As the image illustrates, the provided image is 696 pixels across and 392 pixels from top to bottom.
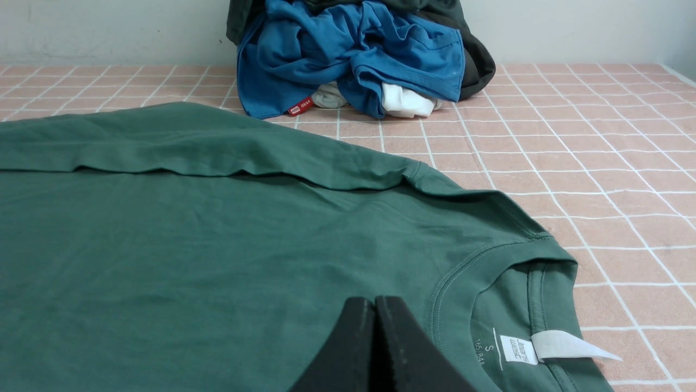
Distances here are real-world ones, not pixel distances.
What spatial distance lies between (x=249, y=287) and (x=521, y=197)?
252mm

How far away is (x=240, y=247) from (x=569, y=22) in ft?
1.966

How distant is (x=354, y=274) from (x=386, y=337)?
0.864 feet

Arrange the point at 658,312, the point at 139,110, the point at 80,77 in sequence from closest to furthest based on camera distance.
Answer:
the point at 658,312
the point at 139,110
the point at 80,77

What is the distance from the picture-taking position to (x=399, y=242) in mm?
386

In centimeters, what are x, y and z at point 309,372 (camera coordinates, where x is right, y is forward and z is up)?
(-0.8, 8.2, -2.8)

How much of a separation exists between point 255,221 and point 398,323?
32.6 cm

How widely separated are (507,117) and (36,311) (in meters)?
0.502

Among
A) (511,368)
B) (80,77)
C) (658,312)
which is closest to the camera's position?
(511,368)

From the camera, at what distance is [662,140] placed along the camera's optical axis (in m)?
0.543

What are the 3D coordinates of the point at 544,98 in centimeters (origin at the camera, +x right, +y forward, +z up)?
(23.8, 63.6, 13.6)

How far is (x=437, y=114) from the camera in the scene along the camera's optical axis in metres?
0.596

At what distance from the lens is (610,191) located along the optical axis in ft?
1.493

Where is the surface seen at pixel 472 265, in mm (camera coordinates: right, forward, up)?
(84, 362, -45)

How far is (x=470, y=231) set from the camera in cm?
39.1

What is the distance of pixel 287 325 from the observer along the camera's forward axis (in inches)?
12.53

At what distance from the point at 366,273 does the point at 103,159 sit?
298 mm

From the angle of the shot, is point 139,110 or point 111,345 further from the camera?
point 139,110

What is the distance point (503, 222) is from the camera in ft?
1.303

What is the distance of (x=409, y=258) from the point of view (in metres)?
0.371

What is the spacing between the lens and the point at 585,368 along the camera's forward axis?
286mm

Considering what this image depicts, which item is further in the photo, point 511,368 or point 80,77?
point 80,77

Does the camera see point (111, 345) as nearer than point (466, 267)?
Yes
